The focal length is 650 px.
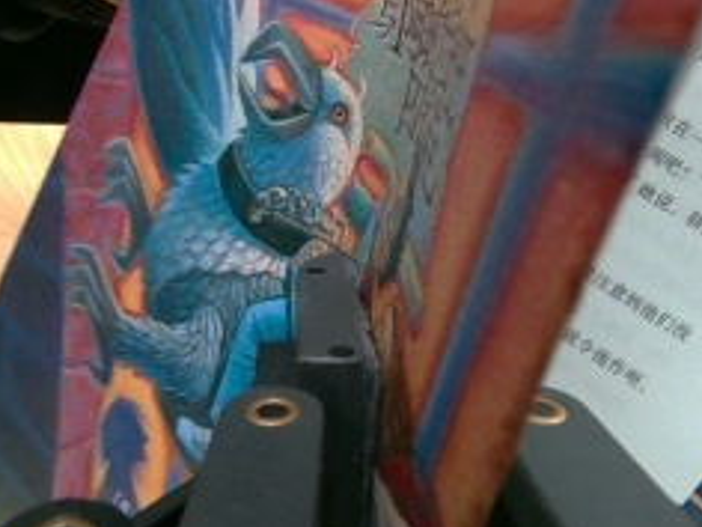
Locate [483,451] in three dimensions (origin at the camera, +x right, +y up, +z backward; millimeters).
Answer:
(13, -18, -64)

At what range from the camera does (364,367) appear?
81mm

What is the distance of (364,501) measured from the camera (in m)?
0.085

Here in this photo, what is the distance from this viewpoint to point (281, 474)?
6.1 cm

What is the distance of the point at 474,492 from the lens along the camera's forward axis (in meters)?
0.065

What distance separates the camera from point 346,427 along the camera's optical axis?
0.082 meters

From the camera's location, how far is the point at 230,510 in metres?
0.056

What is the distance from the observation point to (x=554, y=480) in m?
0.063

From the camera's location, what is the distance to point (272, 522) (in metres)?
0.055

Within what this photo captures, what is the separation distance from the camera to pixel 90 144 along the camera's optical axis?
0.163 metres

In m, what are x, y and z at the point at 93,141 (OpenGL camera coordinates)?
(-0.066, 0.031, -0.162)
